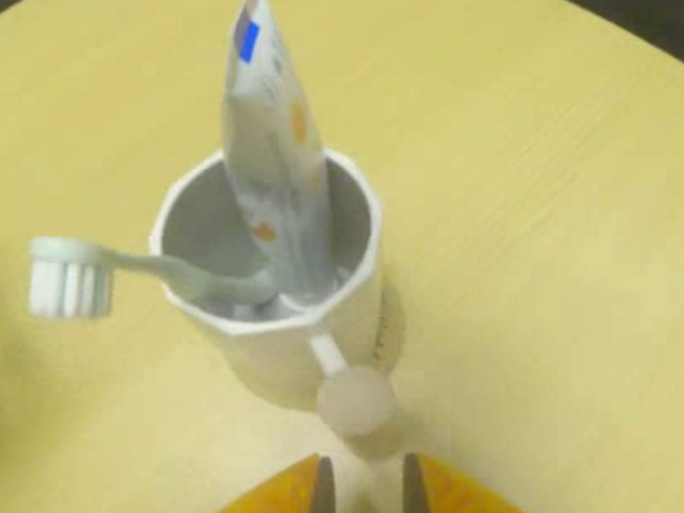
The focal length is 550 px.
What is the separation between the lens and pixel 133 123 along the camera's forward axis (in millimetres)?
357

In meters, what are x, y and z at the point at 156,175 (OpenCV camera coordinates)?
(-0.115, -0.058, 0.327)

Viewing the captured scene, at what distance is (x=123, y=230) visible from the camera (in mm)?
306

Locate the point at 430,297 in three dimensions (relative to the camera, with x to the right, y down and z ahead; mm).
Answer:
(43, 22, 263)

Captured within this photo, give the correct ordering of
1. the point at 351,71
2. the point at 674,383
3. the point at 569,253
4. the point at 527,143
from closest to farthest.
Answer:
the point at 674,383 → the point at 569,253 → the point at 527,143 → the point at 351,71

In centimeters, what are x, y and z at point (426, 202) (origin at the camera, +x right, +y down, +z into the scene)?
(4.5, -3.4, 29.2)

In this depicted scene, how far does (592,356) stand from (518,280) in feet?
0.183

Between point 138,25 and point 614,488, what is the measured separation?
50.9 cm

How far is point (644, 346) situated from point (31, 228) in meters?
0.366

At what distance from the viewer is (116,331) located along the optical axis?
0.904 ft

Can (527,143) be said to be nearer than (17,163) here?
Yes

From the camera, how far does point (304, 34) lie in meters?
0.383

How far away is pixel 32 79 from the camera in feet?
1.339

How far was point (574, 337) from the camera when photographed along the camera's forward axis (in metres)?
0.242

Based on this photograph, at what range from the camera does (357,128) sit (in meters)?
0.325

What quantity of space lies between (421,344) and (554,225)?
0.333 ft

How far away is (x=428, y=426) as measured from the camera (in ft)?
0.755

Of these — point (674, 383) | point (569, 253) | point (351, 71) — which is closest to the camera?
point (674, 383)

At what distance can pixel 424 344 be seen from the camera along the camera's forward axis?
0.251 meters

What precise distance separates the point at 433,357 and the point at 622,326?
3.74 inches

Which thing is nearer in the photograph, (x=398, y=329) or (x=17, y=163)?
(x=398, y=329)

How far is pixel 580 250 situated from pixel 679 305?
62 mm
